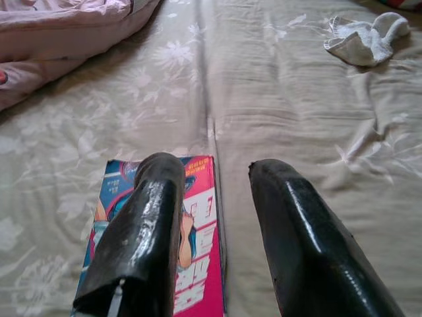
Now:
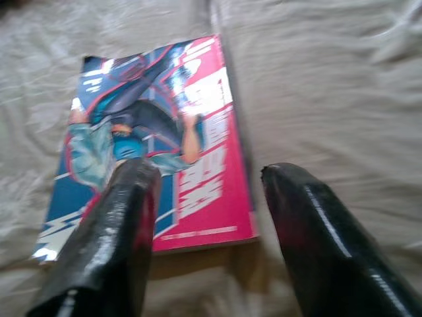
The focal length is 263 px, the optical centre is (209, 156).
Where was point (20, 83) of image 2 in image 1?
[52, 172]
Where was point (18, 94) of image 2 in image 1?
[50, 182]
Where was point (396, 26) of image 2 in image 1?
[341, 160]
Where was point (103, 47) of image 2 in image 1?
[120, 144]
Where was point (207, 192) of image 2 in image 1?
[194, 293]
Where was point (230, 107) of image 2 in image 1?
[215, 223]
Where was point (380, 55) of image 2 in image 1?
[327, 184]
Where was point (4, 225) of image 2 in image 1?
[36, 304]
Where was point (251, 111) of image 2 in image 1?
[231, 223]
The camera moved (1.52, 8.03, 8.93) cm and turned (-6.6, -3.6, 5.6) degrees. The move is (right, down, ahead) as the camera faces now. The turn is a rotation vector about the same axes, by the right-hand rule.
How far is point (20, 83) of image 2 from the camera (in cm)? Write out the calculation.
In image 1: (52, 172)
Lens distortion: small
Without the rotation = (52, 172) rotated by (6.6, 3.6, -5.6) degrees = (75, 156)
Shift in y = 156 - 83 = 73 px
Pixels from centre = 156 - 156 = 0 px
Depth = (focal length * move down - pixels from centre * move ahead) / shift = (263 * 8.03 - 0 * 8.93) / 73 = (2111.89 - 0) / 73 = 2111.89 / 73 = 28.9 cm
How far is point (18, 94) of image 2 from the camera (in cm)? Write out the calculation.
In image 1: (50, 182)
Lens distortion: small
Without the rotation = (50, 182) rotated by (6.6, 3.6, -5.6) degrees = (75, 165)
Shift in y = 165 - 94 = 71 px
Pixels from centre = 165 - 156 = 9 px
Depth = (focal length * move down - pixels from centre * move ahead) / shift = (263 * 8.03 - 9 * 8.93) / 71 = (2111.89 - 80.37) / 71 = 2031.52 / 71 = 28.6 cm
